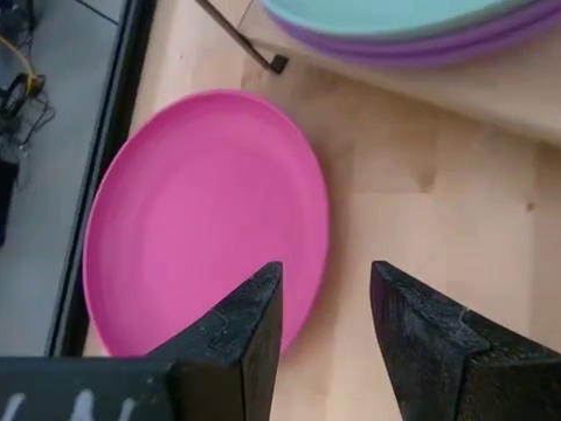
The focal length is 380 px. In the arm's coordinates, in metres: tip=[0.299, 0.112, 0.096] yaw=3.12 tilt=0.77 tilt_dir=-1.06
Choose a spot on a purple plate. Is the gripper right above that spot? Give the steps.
Purple plate: pixel (472, 38)
Spot straight below the gripper: (405, 300)
Offset right in the image ≈ 0.046 m
Offset up in the image ≈ 0.085 m
Image right, in the arm's axes = (cos(yaw), sin(yaw)) = (cos(3.12), sin(3.12)) = (-1.000, 0.022)
Image up, in the arm's axes = (-sin(yaw), cos(yaw)) = (-0.022, -1.000)
Move = offset right × image right + offset up × image up = 0.046 × (-1.000, 0.022) + 0.085 × (-0.022, -1.000) = (-0.048, -0.084) m
Goal = tip + move = (0.299, 0.112) + (-0.048, -0.084) = (0.251, 0.028) m
Length of the move = √((-0.048)² + (-0.084)²) = 0.097 m
Lined up (within 0.02 m)? 0.097 ≥ 0.02, so no
